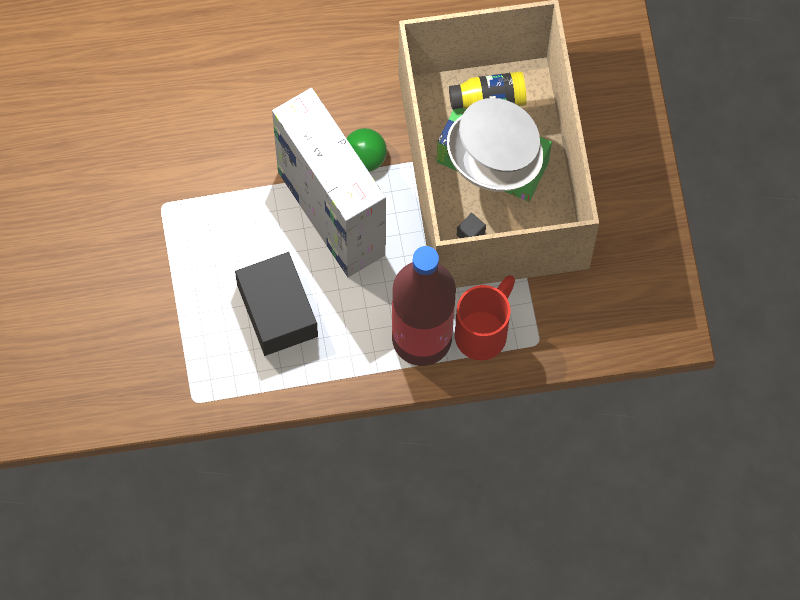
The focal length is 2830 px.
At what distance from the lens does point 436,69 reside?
3.66 metres

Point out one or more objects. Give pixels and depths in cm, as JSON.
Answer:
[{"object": "bottle", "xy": [489, 89], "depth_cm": 354.2}]

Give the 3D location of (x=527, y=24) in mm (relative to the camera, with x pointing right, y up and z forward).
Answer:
(161, 348, 3567)

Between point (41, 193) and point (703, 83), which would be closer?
point (41, 193)

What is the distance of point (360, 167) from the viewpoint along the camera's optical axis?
3405 millimetres

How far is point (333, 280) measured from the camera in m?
3.58

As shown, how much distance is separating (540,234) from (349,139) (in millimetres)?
309

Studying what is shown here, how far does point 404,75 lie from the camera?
3555mm

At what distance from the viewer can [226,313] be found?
356.6 cm

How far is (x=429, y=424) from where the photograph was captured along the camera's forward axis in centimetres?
420.8

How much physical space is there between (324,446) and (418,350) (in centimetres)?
74.0

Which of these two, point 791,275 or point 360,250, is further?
point 791,275

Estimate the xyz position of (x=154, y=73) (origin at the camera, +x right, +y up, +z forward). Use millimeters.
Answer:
(-319, 294, 3670)

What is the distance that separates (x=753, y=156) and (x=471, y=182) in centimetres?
97.8

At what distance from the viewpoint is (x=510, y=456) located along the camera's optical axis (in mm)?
4193

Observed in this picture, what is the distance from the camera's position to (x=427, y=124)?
11.963 ft

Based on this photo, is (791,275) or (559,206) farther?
(791,275)

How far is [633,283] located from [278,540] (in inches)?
32.62
